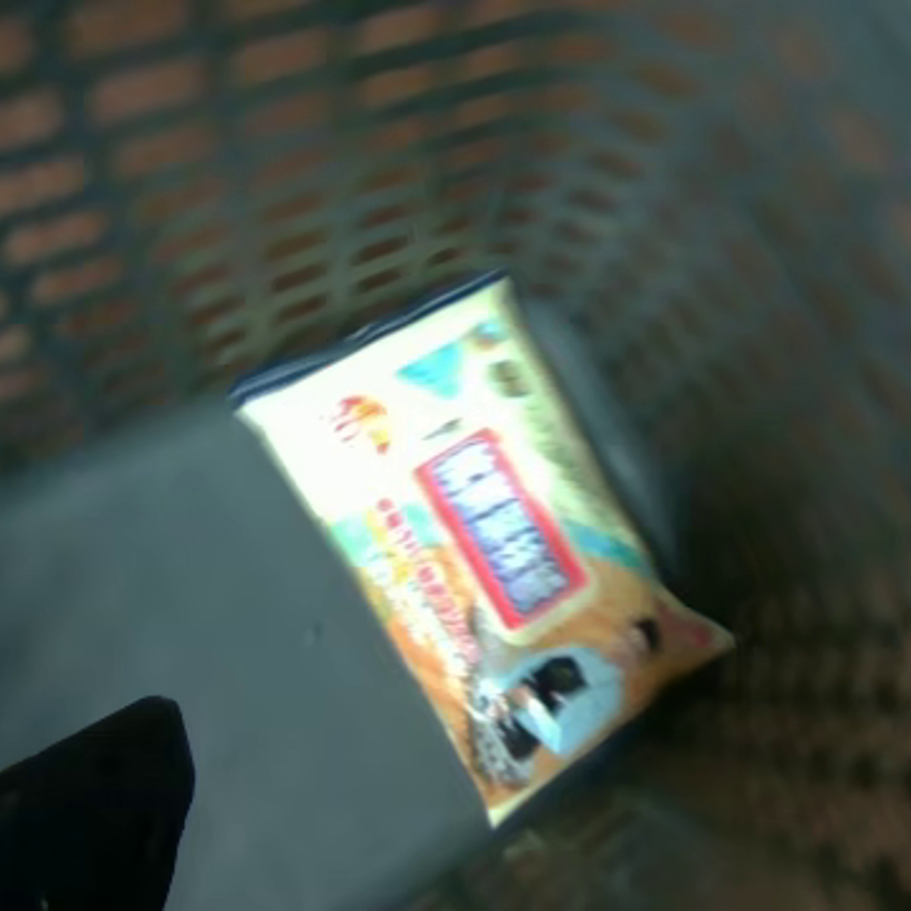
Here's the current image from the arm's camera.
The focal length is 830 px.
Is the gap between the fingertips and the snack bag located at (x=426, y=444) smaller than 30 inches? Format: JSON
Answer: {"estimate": true}
